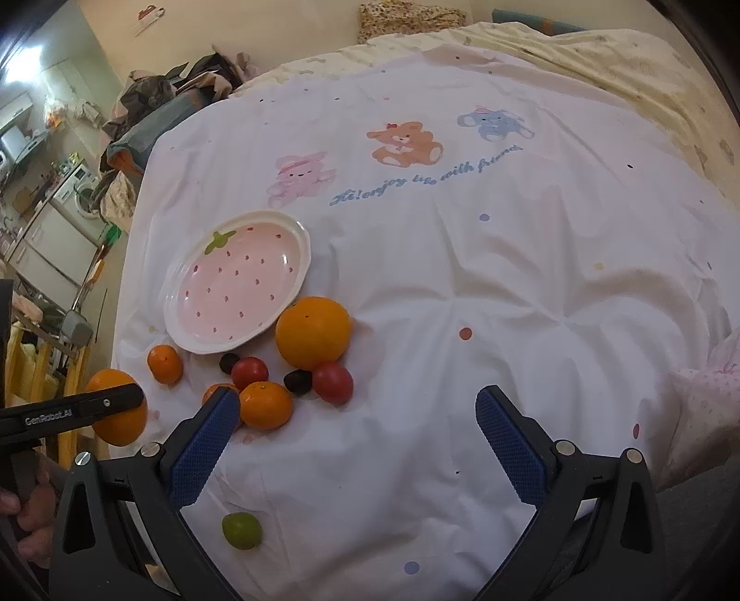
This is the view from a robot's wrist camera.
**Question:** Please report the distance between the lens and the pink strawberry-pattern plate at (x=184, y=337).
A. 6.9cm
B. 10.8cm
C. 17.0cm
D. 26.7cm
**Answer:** D

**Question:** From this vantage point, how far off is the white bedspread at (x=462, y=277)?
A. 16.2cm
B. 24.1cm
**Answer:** B

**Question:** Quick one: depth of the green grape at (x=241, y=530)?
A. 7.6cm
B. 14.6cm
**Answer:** B

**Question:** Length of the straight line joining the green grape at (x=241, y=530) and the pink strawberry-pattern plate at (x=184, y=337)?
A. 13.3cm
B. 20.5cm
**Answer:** B

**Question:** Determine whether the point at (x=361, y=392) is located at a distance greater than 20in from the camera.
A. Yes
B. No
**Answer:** B

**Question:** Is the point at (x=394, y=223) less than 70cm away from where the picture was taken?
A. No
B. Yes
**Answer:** B

